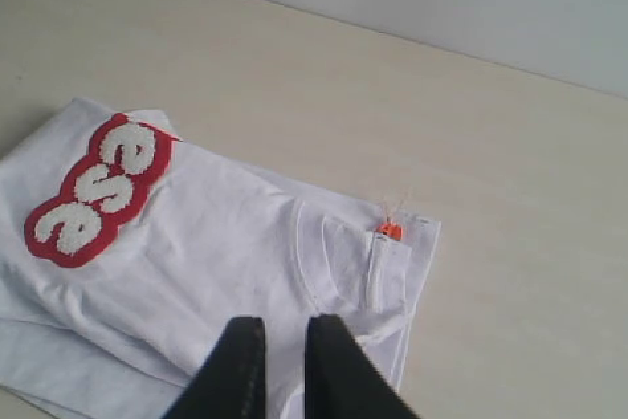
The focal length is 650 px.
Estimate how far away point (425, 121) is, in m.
0.58
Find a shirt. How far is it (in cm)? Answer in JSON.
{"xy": [216, 248], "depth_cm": 44.8}
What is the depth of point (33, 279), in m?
0.42
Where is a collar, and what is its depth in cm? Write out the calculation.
Location: (345, 261)
Opposite edges: (295, 250), (404, 295)
Size in the image = √((404 − 295)² + (295 − 250)²) = 118 px
True size ≈ 7.8 cm
Depth = focal length × true size / size in the image = 650 × 7.8 / 118 = 43.0 cm
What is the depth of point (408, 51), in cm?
64.8
